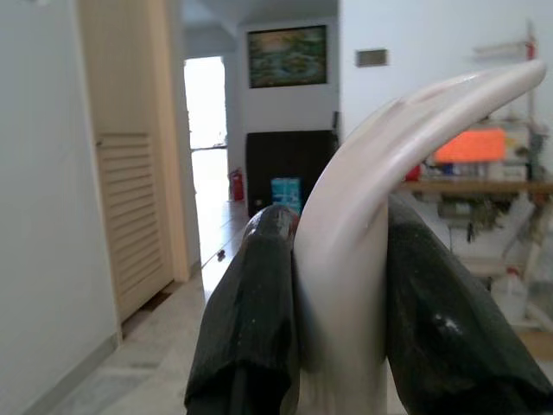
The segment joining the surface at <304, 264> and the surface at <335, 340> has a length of 0.016 metres.
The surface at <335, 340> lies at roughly 0.068 metres from the camera.
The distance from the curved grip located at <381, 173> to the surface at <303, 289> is 0.026 metres.
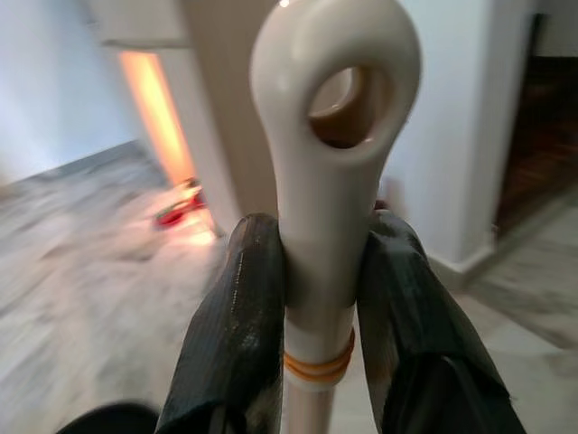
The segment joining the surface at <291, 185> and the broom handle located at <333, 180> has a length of 0.008 metres.
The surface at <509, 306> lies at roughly 0.942 metres from the camera.
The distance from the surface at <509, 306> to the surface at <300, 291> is 1.047 metres.
